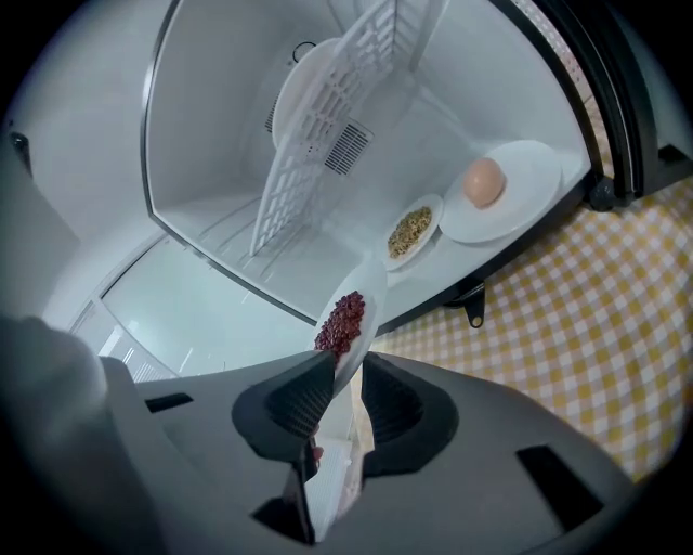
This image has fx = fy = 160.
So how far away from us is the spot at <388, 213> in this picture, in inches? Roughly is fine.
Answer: about 13 inches
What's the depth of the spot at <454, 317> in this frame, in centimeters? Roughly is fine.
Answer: about 19 centimeters
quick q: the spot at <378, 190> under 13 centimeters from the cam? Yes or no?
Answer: no
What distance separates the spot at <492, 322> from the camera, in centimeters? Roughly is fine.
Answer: about 14 centimeters
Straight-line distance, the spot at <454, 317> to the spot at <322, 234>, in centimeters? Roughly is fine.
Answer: about 30 centimeters
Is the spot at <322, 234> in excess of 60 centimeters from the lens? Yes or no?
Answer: no
